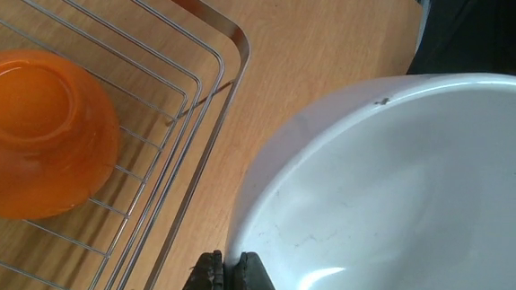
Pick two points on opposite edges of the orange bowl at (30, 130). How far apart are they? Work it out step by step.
Actual size ≈ 10.4 cm
Opposite edges: (30, 50), (30, 217)
Size in the image = 217 - 50 = 167 px
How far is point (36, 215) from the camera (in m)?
0.223
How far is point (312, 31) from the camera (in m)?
0.454
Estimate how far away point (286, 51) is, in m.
0.422
